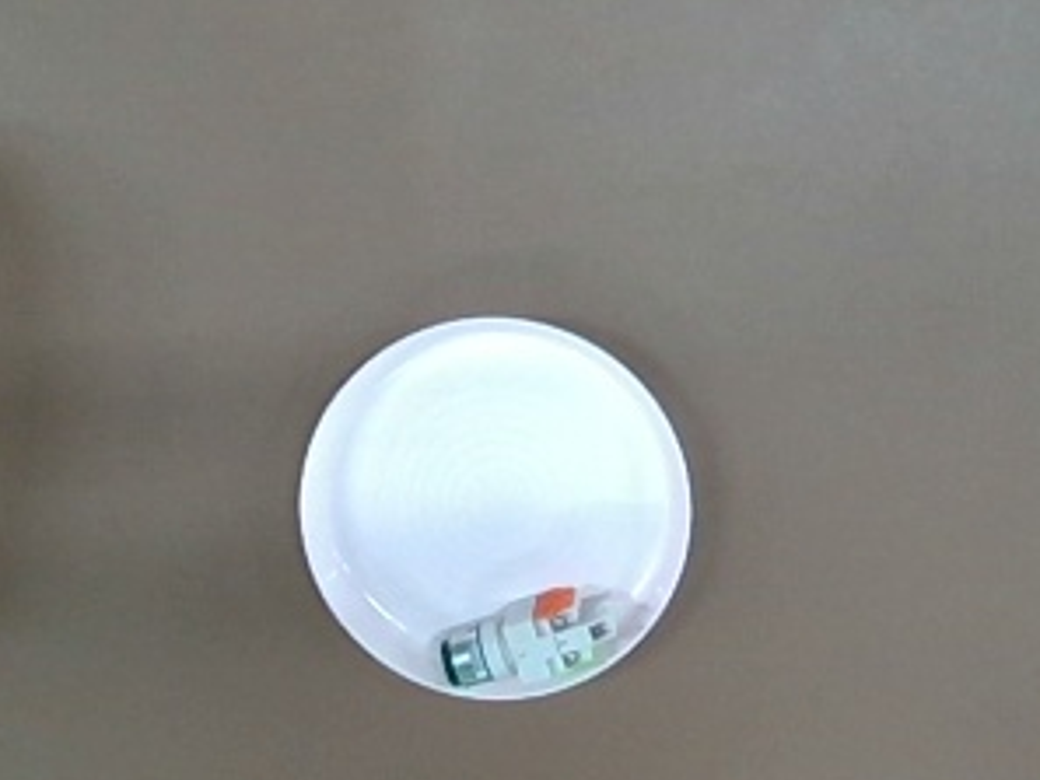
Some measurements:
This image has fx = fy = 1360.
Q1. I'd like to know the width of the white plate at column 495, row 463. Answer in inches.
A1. 7.2

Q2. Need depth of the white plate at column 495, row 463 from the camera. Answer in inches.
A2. 25.5

